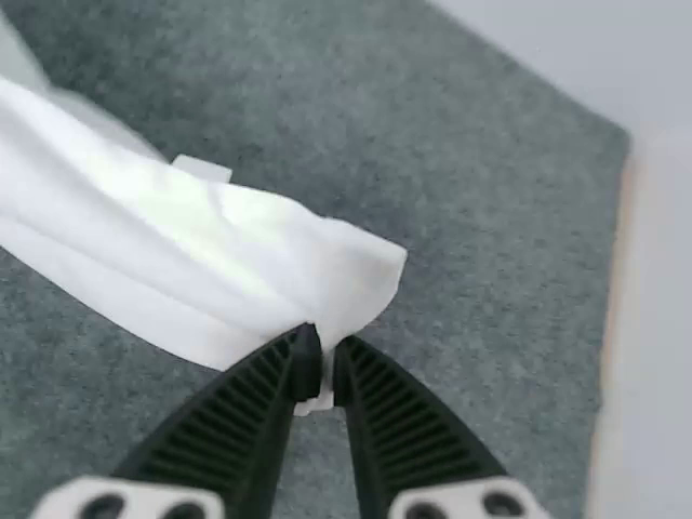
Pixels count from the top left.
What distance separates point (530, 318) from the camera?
Measured from the camera, point (530, 318) is 45 cm away.
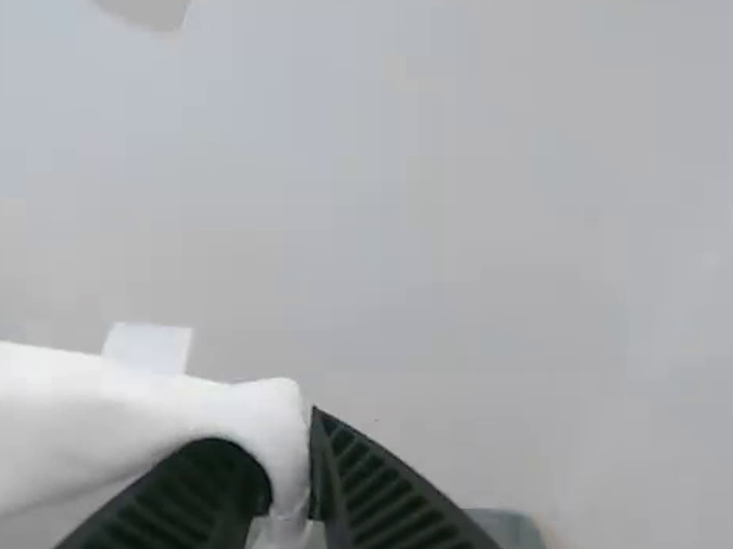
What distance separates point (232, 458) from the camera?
Measured from the camera, point (232, 458) is 11 cm away.
